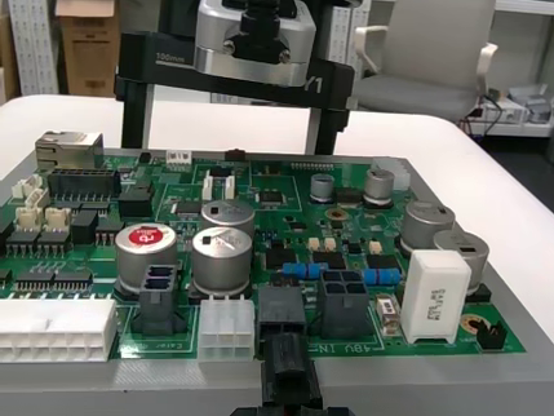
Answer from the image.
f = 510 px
how long is the white block @ (433, 293) actually, not in the image -> about 2.5 cm
What would you say the width of the white block @ (433, 293) is? -> about 1.6 cm
What's the camera depth reading for the black connector @ (282, 313)? -> about 12.9 cm
